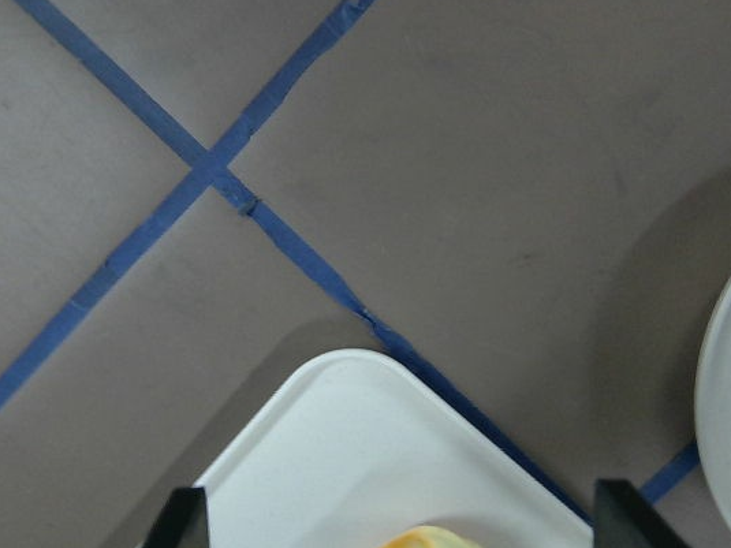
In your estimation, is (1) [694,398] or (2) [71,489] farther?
(2) [71,489]

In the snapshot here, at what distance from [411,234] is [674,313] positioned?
4.58 inches

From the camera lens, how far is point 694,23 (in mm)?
258

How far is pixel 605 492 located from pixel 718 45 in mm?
205

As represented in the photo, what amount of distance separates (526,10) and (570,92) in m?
0.038

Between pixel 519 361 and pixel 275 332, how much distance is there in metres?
0.106

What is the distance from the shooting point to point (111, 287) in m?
0.273

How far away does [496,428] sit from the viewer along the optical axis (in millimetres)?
280

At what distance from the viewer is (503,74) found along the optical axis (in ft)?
0.857

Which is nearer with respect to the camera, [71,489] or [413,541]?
[413,541]

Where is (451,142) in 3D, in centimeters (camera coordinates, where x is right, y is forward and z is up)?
(3.6, 26.5, 5.5)

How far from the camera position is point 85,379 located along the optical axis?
0.912 ft

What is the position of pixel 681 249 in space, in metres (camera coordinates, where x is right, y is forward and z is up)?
(0.132, 0.270, 0.010)

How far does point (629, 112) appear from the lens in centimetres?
26.3

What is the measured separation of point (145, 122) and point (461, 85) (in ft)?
0.435

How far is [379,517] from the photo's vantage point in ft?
0.929

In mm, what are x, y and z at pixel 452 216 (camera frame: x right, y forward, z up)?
(37, 268, 24)

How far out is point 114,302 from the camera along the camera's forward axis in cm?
27.4

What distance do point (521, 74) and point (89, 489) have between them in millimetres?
261

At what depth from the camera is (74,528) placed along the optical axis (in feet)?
0.940
